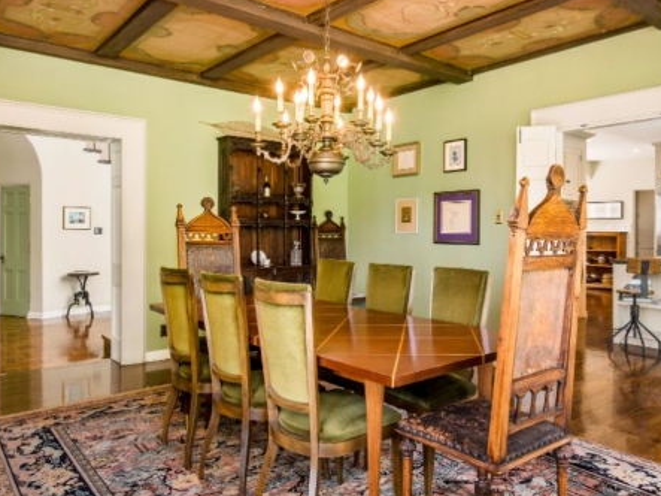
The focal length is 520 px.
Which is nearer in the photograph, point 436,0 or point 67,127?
point 436,0

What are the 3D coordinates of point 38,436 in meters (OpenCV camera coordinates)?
(-1.75, 1.13, 3.30)

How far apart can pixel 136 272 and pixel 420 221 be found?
9.39 ft

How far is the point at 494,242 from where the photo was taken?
4.79 m

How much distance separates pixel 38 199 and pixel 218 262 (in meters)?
5.21

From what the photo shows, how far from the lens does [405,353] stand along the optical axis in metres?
2.30

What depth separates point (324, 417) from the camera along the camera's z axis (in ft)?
7.22

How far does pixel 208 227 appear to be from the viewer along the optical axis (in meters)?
4.09

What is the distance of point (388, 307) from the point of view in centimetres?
365

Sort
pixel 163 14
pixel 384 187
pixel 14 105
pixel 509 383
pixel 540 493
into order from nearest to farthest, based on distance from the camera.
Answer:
pixel 509 383
pixel 540 493
pixel 163 14
pixel 14 105
pixel 384 187

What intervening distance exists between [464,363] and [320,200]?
4319 millimetres

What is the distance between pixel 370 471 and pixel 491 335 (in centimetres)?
102

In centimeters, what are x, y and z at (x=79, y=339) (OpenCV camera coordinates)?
(-290, 106, 633)

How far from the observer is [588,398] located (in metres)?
3.86

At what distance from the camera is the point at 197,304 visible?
3.04m

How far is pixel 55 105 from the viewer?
180 inches

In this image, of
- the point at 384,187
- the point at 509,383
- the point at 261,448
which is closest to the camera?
the point at 509,383

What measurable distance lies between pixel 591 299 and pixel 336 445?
8434 mm

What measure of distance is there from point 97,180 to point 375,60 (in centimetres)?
579

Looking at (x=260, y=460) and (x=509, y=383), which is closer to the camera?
(x=509, y=383)

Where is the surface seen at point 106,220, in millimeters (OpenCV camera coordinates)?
(-3589, -456, 8699)

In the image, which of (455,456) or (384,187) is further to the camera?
(384,187)

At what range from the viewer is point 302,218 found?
604cm
